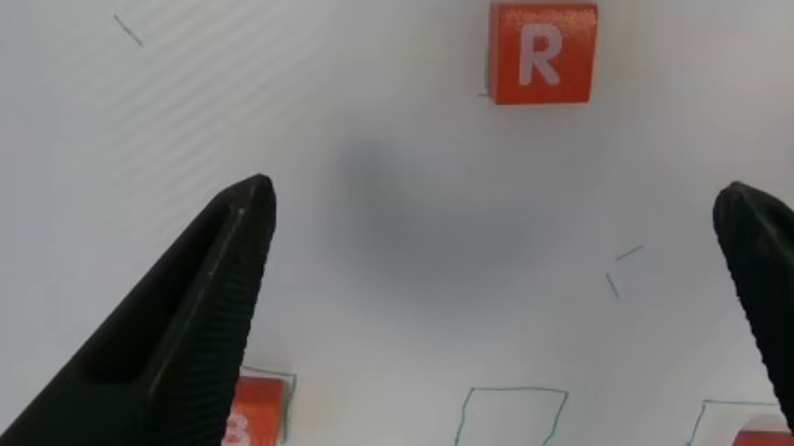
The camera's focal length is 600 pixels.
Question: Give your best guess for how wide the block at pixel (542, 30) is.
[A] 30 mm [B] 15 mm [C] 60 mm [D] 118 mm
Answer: [A] 30 mm

